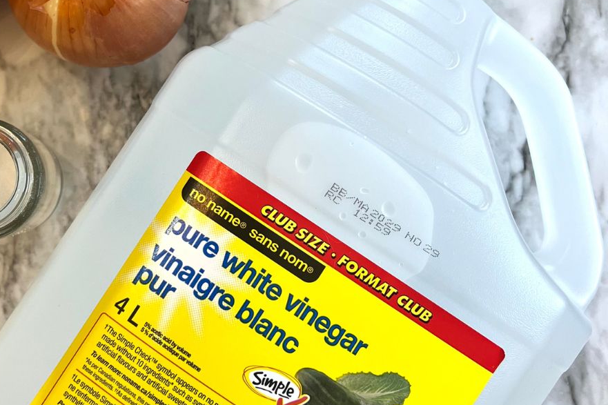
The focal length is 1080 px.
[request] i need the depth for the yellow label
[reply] Around 16.9in.
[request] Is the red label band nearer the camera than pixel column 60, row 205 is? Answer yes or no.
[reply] yes
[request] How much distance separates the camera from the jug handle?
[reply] About 18.7in.
